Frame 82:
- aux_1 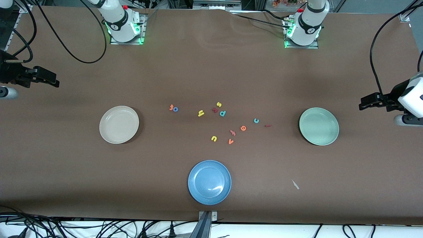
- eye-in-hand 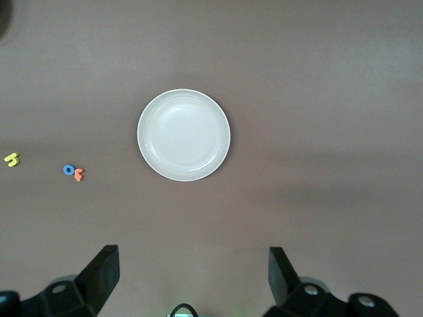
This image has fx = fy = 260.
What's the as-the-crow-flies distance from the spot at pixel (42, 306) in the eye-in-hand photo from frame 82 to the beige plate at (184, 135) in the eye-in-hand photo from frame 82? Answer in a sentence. The real-world distance between the spot at pixel (42, 306) in the eye-in-hand photo from frame 82 and the beige plate at (184, 135) in the eye-in-hand photo from frame 82 is approximately 48.0 cm.
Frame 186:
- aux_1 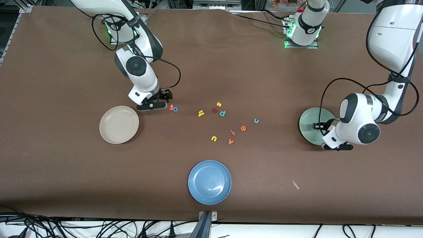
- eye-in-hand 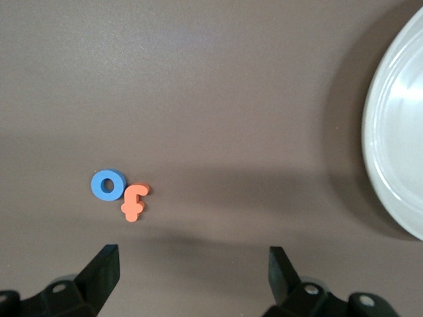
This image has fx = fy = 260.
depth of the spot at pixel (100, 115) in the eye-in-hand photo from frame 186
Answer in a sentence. The z-distance from the camera to the spot at pixel (100, 115) in the eye-in-hand photo from frame 186 is 19.4 cm.
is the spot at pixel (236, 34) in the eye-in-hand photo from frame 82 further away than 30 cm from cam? yes
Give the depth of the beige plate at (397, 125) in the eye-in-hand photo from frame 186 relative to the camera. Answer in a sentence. The distance from the camera to the beige plate at (397, 125) in the eye-in-hand photo from frame 186 is 19.1 cm.
